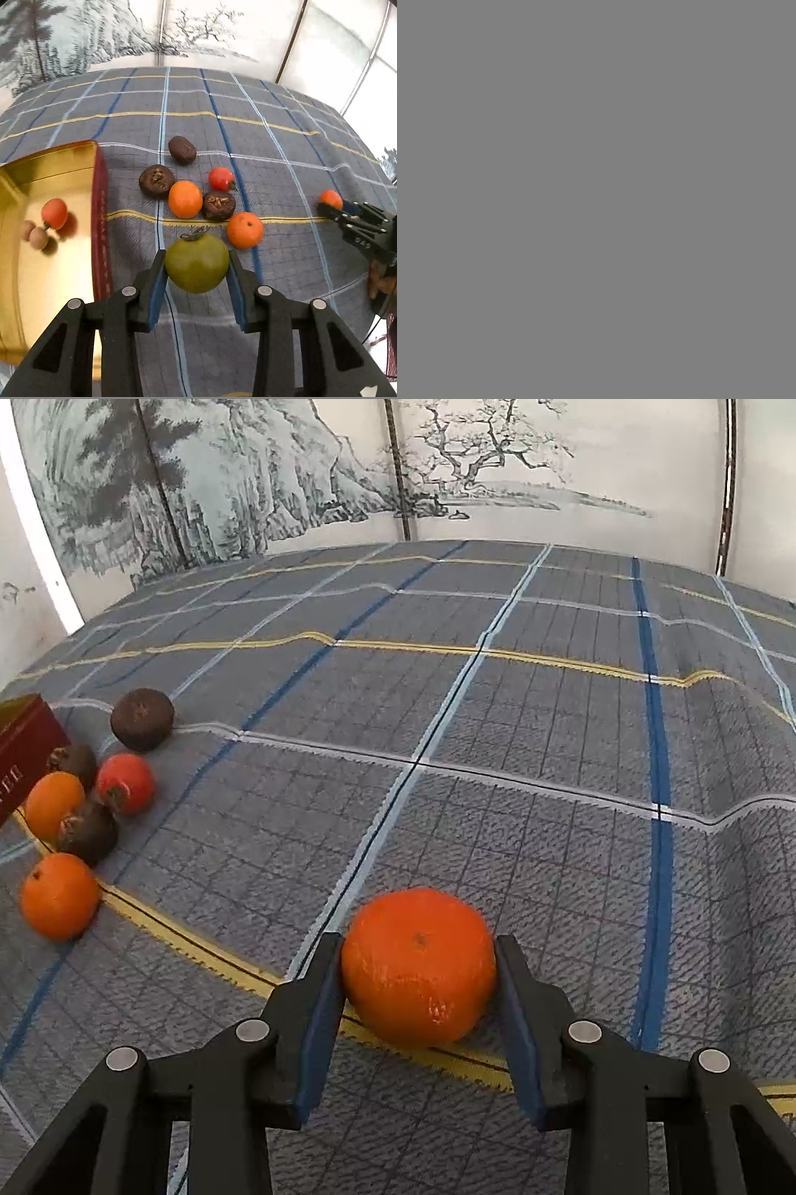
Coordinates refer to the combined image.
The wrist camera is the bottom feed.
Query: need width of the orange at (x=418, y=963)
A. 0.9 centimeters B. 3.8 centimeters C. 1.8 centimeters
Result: B
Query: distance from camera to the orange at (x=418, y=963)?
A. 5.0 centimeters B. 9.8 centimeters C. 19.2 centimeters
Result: B
